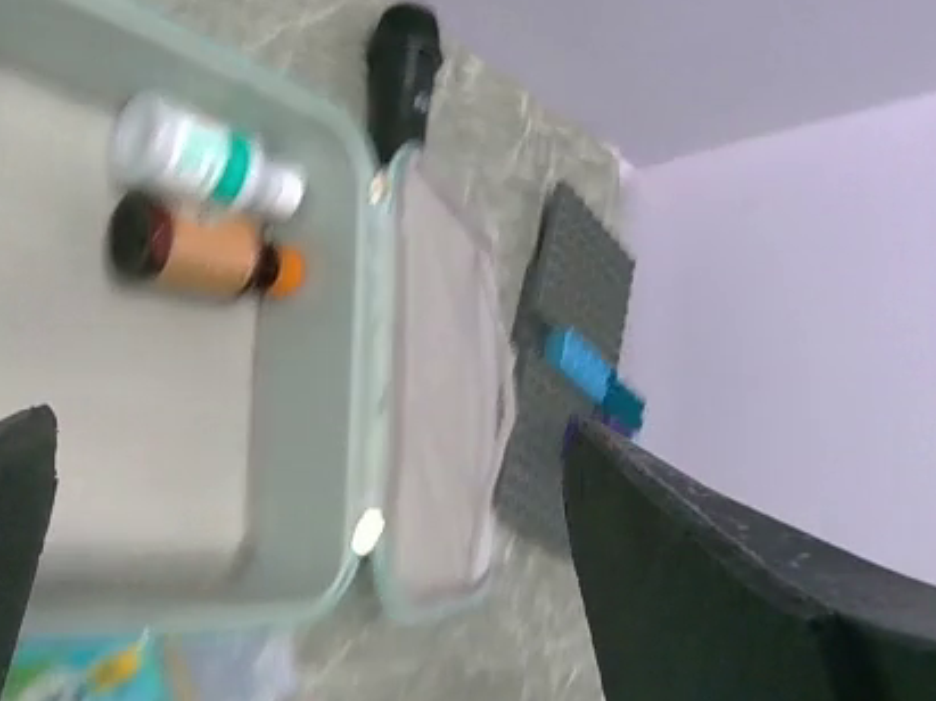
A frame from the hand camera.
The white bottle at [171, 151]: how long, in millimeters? 103 millimeters
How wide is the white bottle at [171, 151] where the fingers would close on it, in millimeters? 39 millimeters
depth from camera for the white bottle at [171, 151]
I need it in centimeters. 41.8 centimeters
